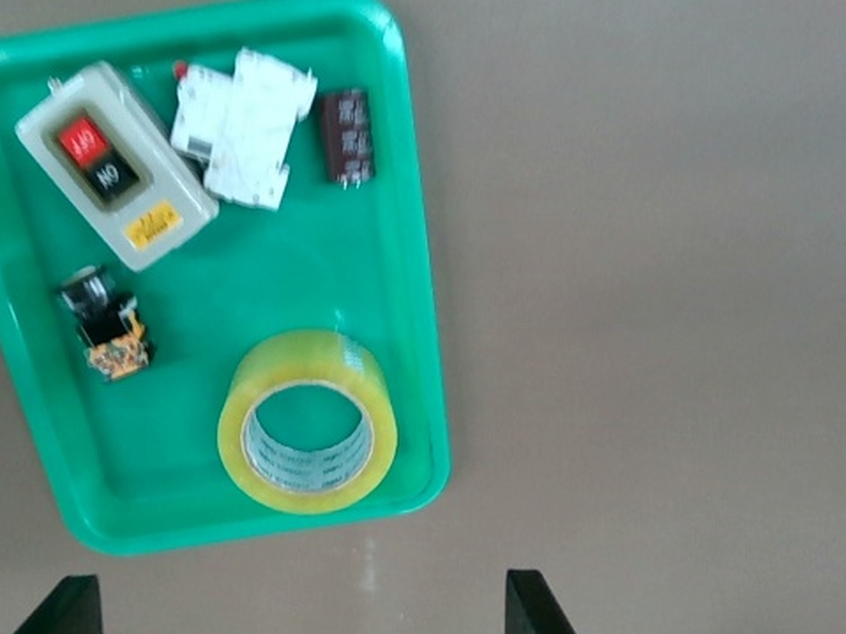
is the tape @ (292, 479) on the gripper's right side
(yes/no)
no
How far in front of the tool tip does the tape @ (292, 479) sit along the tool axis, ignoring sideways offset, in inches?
11.0in
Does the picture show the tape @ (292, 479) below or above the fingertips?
above
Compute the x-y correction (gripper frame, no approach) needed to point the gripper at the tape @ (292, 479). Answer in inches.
left by 1.1in; down by 2.4in
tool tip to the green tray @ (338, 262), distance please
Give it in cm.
28.8cm
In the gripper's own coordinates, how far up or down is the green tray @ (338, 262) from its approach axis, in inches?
up by 3.1in
